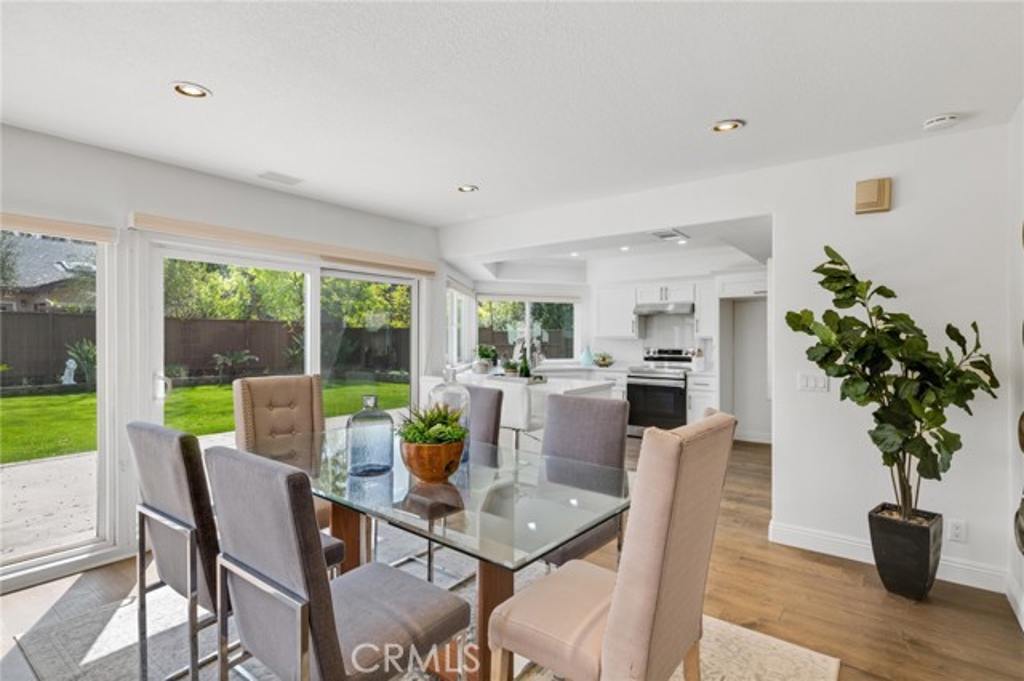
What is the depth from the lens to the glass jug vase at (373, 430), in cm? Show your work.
Edges: (370, 394), (370, 476)
Physical size across the line of sight ≈ 39.3 cm
Size in the image = 476 - 394 = 82 px
Focal length ≈ 520 px
Depth = focal length * physical size / size in the image = 520 * 39.3 / 82 = 249.2 cm
